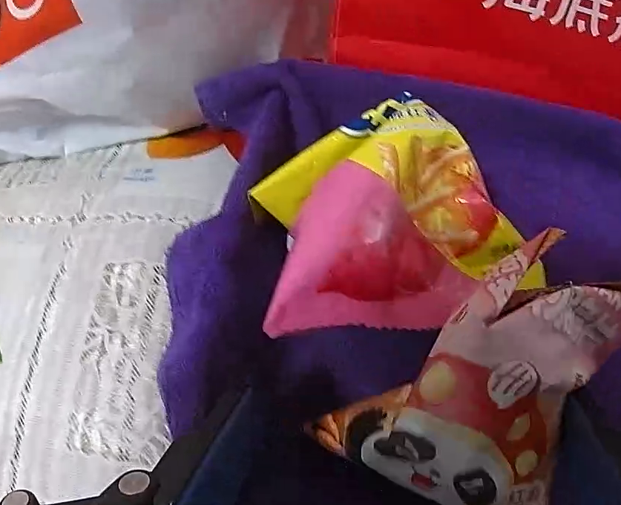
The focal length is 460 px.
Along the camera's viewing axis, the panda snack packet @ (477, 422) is 88 mm out.
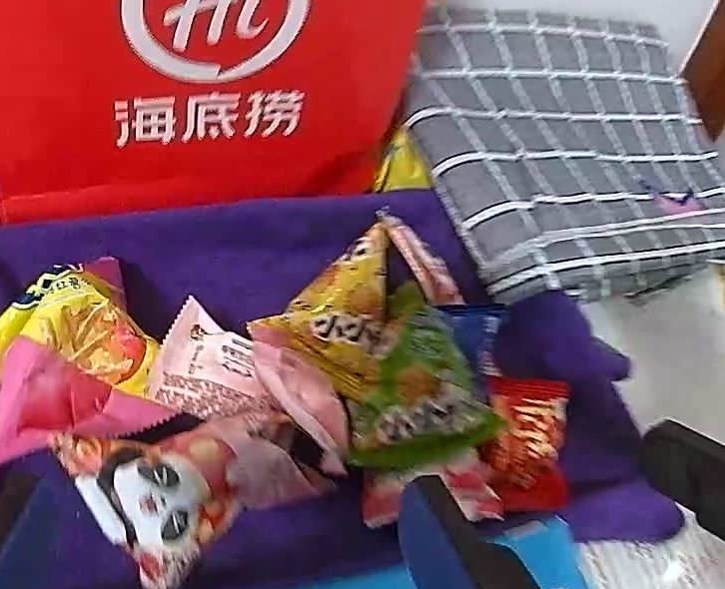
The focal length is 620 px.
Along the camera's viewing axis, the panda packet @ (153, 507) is 198 mm out.
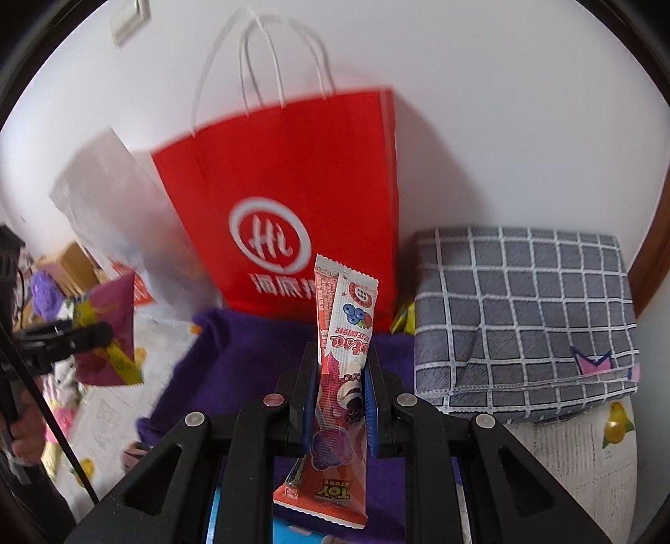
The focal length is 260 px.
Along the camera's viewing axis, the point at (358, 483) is 81 mm out.
